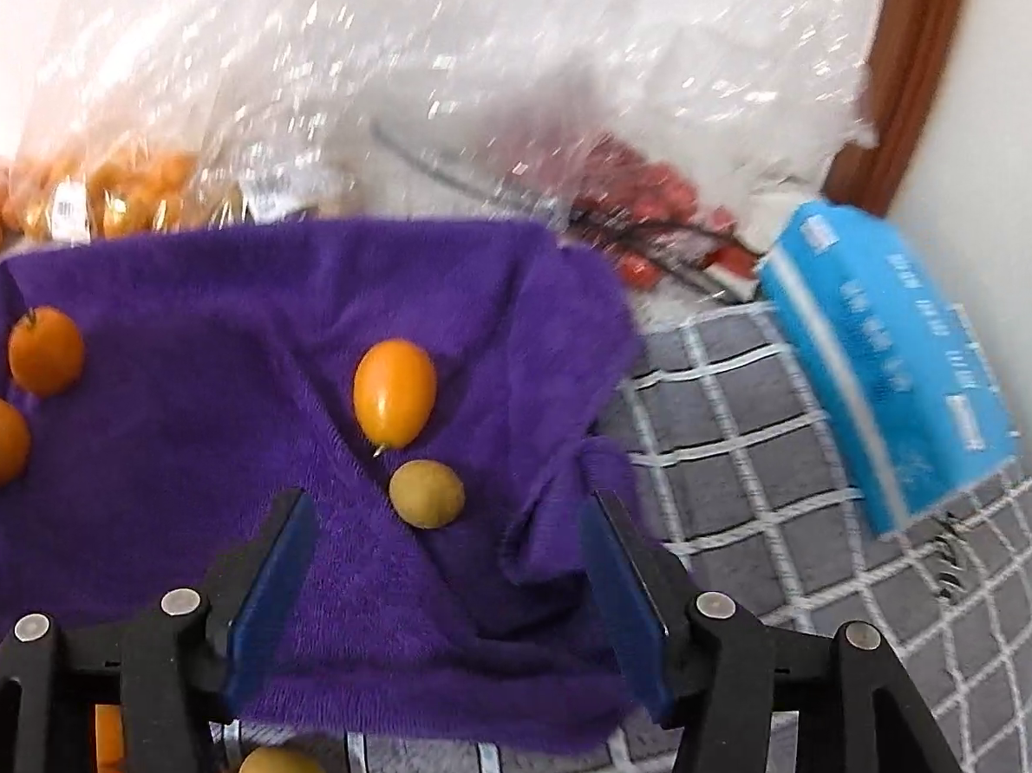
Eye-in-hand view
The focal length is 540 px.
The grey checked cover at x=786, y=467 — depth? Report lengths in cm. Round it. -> Roughly 19 cm
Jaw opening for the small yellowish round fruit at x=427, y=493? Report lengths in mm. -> Roughly 26 mm
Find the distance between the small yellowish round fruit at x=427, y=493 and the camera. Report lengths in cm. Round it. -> Roughly 17 cm
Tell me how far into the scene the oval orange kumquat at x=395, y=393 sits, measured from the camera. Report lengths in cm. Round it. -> Roughly 19 cm
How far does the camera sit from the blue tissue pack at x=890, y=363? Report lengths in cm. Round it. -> Roughly 16 cm
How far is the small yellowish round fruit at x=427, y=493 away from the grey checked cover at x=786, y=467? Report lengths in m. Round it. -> Roughly 0.15 m
